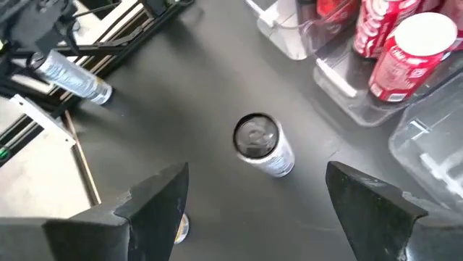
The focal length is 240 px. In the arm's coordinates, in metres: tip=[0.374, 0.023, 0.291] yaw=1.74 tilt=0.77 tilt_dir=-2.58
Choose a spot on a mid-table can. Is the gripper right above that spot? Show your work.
Mid-table can: pixel (261, 145)
Going straight down, the gripper lands at: (306, 203)
Gap right in the image ≈ -0.031 m
Gap up in the image ≈ 0.053 m
Image right, in the arm's axes = (cos(yaw), sin(yaw)) = (cos(1.74), sin(1.74)) = (-0.168, 0.986)
Image up, in the arm's axes = (-sin(yaw), cos(yaw)) = (-0.986, -0.168)
Move = gap right × image right + gap up × image up = -0.031 × (-0.168, 0.986) + 0.053 × (-0.986, -0.168) = (-0.047, -0.039) m
New position = tip + move = (0.374, 0.023) + (-0.047, -0.039) = (0.327, -0.016) m
Length of the move = √((-0.047)² + (-0.039)²) = 0.061 m
Lined up (within 0.02 m)? 0.061 ≥ 0.02, so no
